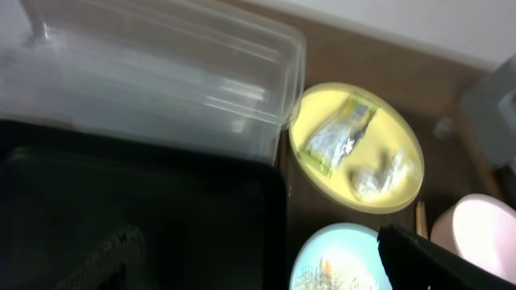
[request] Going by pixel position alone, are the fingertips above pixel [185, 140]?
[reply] no
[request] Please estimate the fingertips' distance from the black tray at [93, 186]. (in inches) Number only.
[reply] 8.4
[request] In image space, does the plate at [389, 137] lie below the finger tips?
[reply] no
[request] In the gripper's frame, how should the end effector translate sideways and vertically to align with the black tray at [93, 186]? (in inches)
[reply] left: 6.1, down: 2.7
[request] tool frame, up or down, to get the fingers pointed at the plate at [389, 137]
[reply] down
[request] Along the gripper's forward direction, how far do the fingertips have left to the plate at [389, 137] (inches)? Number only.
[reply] 10.4
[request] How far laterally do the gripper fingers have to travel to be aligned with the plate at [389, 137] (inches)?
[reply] right: 7.2
